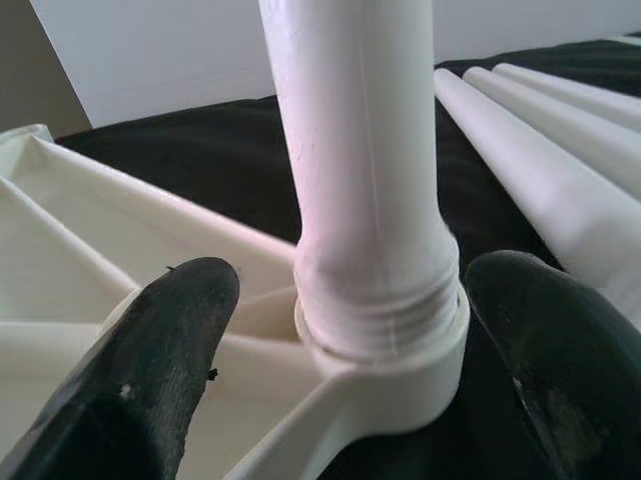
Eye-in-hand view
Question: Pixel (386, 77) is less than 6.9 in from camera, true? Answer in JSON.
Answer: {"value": true}

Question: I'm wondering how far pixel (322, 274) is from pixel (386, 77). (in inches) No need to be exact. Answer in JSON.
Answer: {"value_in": 2}

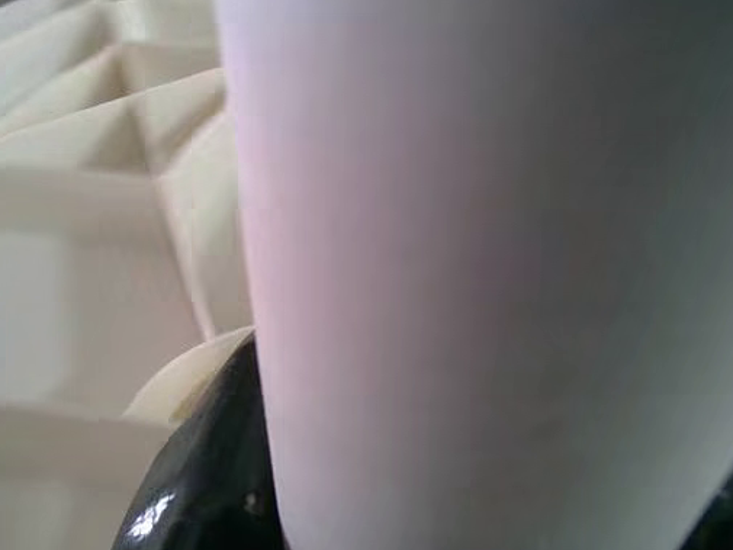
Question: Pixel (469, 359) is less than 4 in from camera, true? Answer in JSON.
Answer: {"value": true}

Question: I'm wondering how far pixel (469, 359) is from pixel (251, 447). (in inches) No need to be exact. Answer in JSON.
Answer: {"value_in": 1}

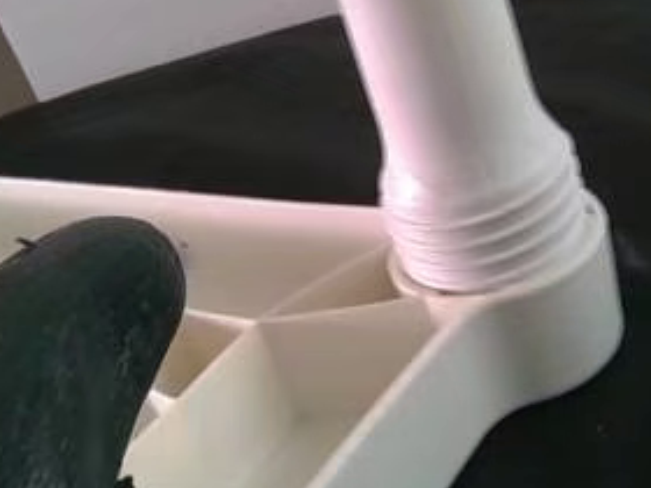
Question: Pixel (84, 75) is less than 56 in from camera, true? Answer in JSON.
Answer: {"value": true}

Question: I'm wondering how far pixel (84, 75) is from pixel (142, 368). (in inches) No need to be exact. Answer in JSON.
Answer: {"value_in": 24}

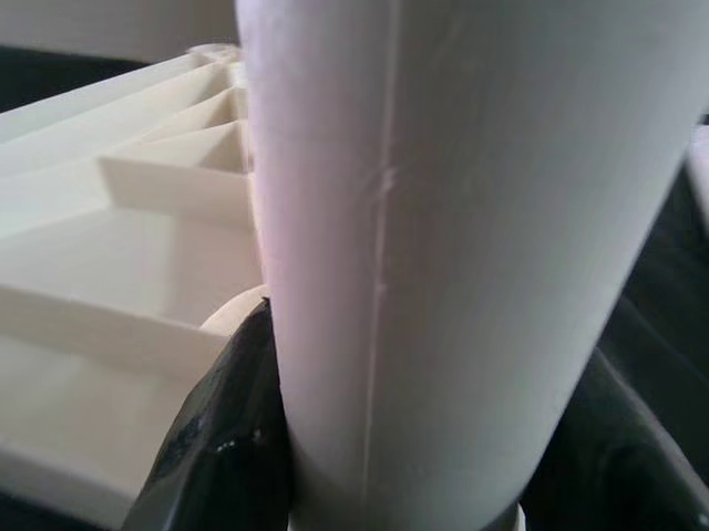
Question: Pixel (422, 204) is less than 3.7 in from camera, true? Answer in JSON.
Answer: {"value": true}

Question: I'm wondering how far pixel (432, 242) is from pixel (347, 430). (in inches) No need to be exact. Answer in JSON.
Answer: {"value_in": 1}

